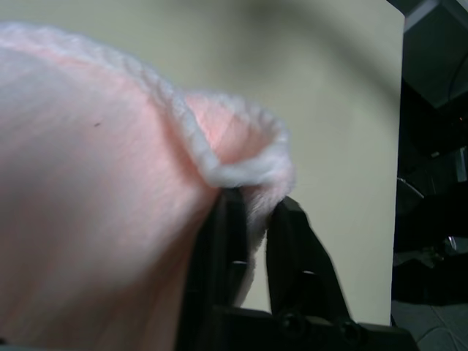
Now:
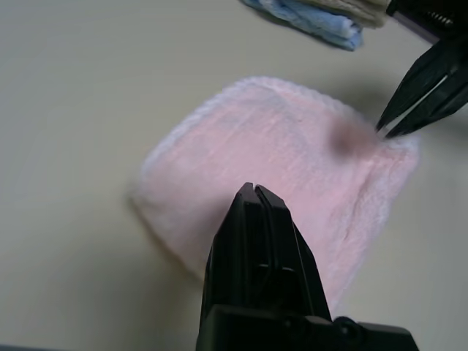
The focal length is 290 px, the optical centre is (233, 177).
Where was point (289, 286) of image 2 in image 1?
on the gripper
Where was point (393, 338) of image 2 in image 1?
on the gripper
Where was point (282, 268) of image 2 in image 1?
on the gripper
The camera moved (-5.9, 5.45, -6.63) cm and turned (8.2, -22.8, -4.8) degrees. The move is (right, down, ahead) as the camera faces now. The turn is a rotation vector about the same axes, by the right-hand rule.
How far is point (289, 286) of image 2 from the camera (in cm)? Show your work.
Match in image 1: it moves with the camera, so can't triangulate
Estimated depth: about 7.8 cm
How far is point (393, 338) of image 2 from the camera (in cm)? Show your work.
Match in image 1: it moves with the camera, so can't triangulate
Estimated depth: about 6.2 cm
